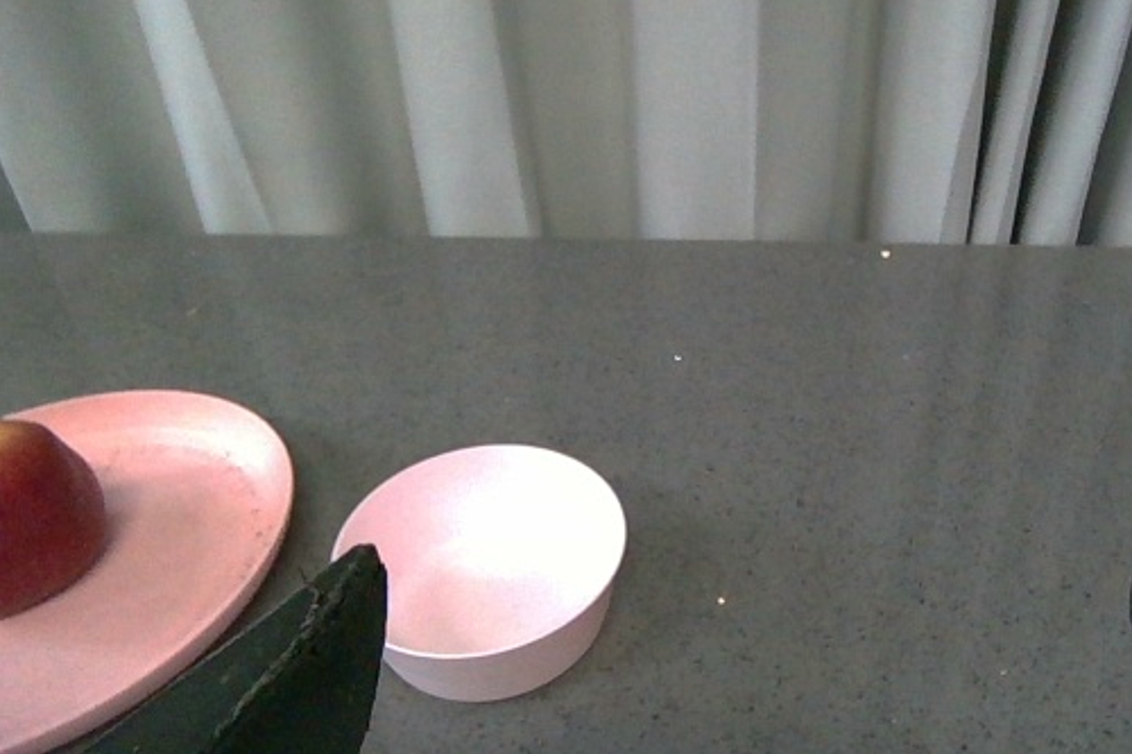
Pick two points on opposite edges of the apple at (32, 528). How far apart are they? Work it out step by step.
True span ≈ 8.2 cm
Opposite edges: (32, 422), (32, 605)
Span in the image = 605 − 422 = 183 px
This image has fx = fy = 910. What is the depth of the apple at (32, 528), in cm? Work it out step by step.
Distance from the camera = focal length × true span ÷ span in the image = 910 × 8.2 ÷ 183 = 40.8 cm
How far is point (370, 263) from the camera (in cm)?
71.8
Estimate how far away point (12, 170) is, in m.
0.72
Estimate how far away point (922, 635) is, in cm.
39.2
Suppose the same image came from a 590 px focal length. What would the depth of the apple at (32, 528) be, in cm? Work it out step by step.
Distance from the camera = focal length × true span ÷ span in the image = 590 × 8.2 ÷ 183 = 26.4 cm
